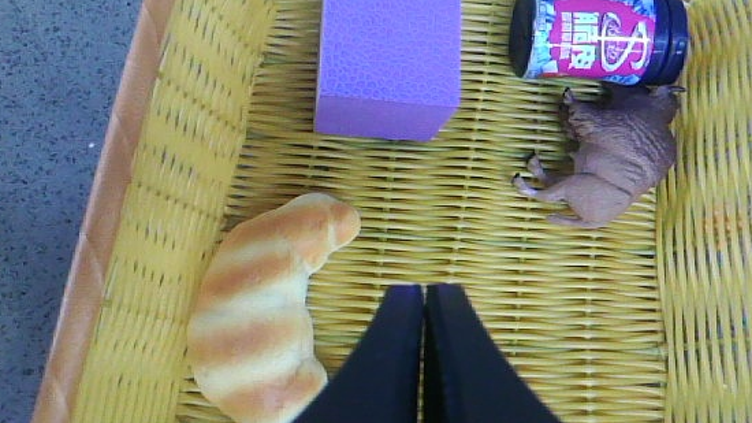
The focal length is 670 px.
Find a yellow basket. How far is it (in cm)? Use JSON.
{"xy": [666, 329], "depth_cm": 32.4}
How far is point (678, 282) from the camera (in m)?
0.325
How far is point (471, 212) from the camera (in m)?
0.333
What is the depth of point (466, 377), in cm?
8.1
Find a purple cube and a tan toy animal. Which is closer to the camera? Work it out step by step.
Purple cube: at (390, 55), depth ≈ 28.7 cm
Tan toy animal: at (626, 151), depth ≈ 32.2 cm
Comparison: 28.7 < 32.2
Closer: purple cube
